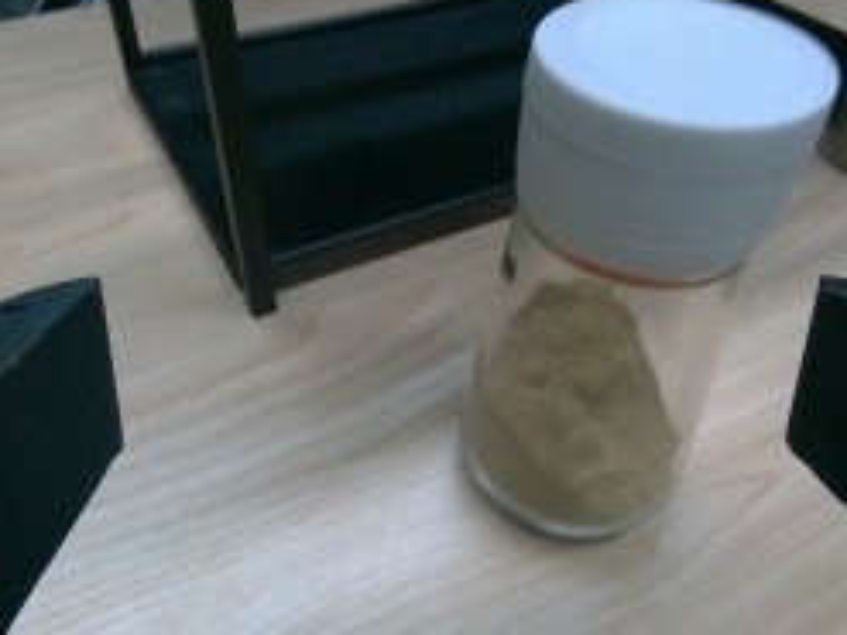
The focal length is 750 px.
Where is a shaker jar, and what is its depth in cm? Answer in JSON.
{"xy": [680, 84], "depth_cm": 13.0}
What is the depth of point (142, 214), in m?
0.33
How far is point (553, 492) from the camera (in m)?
0.20
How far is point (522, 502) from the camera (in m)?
0.21
